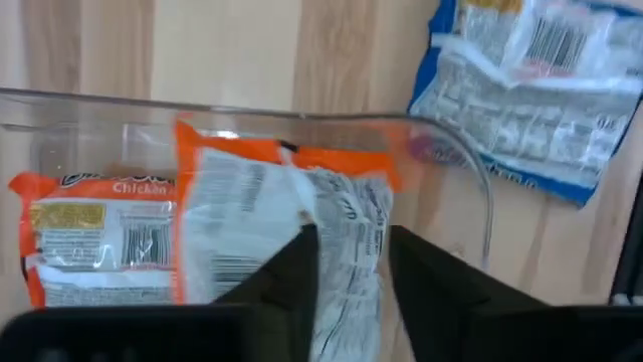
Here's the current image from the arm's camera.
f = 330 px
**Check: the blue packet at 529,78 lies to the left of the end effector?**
no

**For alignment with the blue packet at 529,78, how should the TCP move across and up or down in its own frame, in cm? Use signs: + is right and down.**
[10, -5]

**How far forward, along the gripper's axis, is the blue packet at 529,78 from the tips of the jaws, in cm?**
9

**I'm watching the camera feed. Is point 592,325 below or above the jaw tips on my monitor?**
below

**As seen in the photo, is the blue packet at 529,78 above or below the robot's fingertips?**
above

